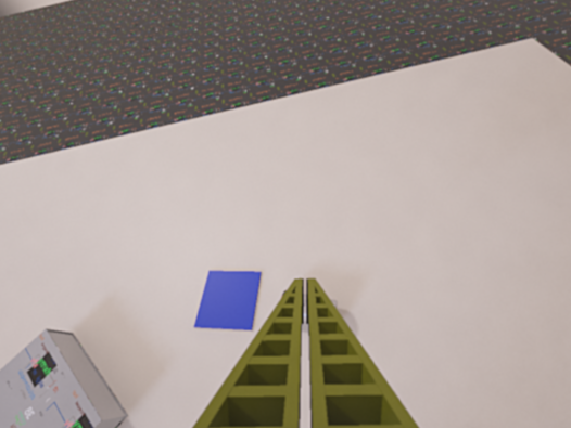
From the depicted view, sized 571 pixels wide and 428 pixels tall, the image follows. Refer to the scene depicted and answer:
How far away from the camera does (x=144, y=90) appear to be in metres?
2.032

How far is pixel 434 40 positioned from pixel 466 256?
6.649 ft

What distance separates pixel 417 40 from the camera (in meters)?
1.742

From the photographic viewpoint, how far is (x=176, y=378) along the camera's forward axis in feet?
0.941

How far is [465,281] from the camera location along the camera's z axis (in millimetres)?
274

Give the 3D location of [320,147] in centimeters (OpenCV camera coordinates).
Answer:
(6.5, -11.1, 44.0)

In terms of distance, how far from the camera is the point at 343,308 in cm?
28.8

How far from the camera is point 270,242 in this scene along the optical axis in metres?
0.359

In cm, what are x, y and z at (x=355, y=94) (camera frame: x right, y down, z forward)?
(14.1, -22.9, 50.1)

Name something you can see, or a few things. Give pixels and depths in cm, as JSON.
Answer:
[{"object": "book", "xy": [42, 403], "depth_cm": 27.0}, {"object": "tile", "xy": [228, 300], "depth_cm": 32.1}]

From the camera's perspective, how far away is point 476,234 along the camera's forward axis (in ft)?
0.988

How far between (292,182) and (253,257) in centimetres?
13.6

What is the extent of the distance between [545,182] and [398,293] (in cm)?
26.5

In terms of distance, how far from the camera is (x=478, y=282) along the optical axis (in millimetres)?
270

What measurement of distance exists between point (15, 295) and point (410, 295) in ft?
1.786
